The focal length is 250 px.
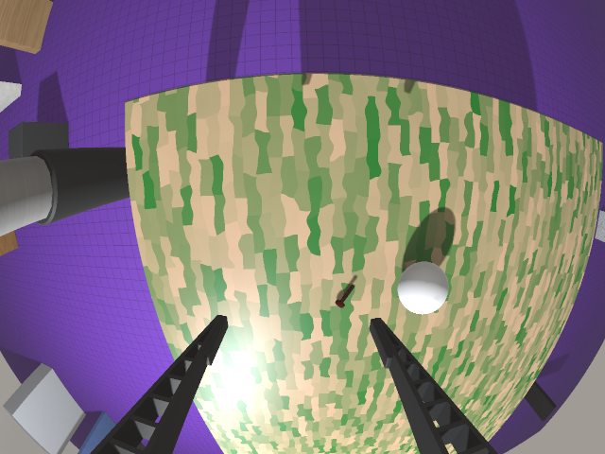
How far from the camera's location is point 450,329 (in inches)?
9.75

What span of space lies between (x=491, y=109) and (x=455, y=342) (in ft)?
0.90

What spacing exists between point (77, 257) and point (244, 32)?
1.33 m

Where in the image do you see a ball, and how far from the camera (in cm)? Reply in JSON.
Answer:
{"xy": [423, 288], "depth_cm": 18.3}

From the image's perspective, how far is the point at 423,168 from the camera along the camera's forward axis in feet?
0.65

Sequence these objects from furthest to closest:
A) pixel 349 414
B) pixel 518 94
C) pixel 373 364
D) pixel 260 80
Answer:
pixel 518 94
pixel 349 414
pixel 373 364
pixel 260 80

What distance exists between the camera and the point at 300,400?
27.1 centimetres

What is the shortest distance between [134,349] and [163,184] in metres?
1.43

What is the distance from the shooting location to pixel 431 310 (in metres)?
0.19

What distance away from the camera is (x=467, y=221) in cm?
21.3

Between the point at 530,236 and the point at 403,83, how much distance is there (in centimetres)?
24.0

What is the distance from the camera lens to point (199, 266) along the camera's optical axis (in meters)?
0.22

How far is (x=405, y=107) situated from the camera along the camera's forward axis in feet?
0.61

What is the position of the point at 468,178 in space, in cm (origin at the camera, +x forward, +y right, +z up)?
(20.2, 15.8, 4.6)

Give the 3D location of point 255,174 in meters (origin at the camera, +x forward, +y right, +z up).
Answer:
(0.199, -0.038, 0.042)

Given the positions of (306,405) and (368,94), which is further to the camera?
(306,405)

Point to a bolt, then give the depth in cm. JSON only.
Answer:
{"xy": [344, 297], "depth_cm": 22.3}

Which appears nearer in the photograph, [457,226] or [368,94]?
[368,94]

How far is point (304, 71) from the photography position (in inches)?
30.61
